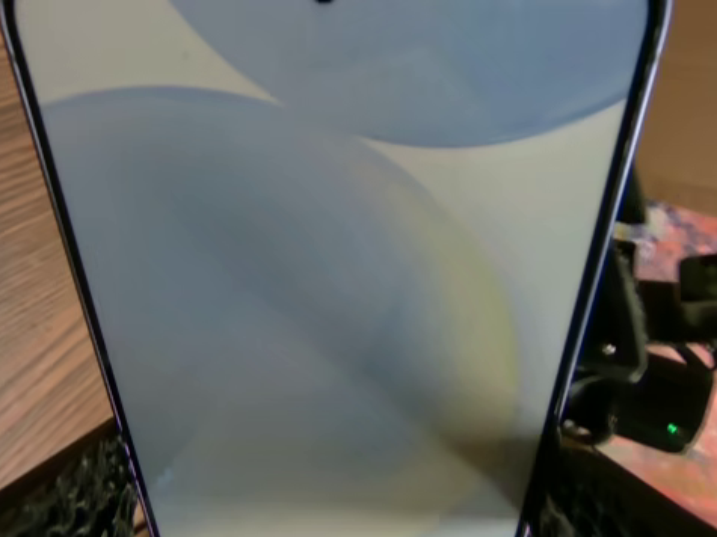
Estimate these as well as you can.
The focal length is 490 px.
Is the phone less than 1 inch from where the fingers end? no
